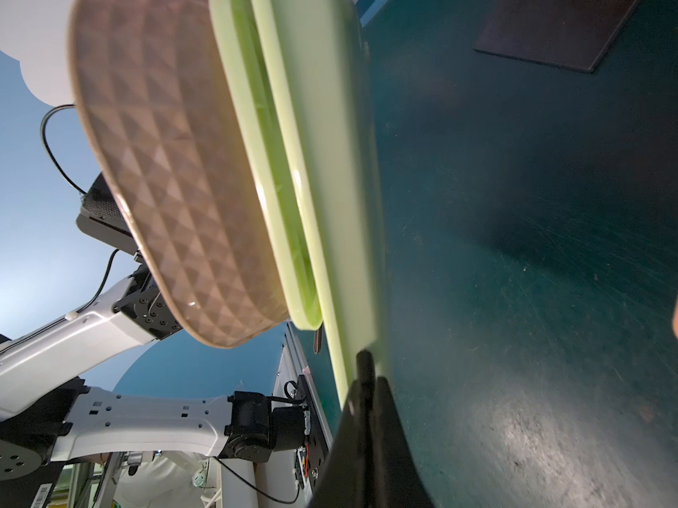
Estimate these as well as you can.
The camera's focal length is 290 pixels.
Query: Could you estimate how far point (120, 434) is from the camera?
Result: 404 millimeters
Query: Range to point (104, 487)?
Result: 881 millimeters
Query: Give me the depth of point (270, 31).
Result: 69 millimeters
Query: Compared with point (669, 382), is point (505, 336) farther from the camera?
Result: Yes
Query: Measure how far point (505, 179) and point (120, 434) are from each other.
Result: 529 millimeters
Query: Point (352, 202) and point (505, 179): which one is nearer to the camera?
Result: Point (352, 202)
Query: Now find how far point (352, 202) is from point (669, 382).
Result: 175 millimeters
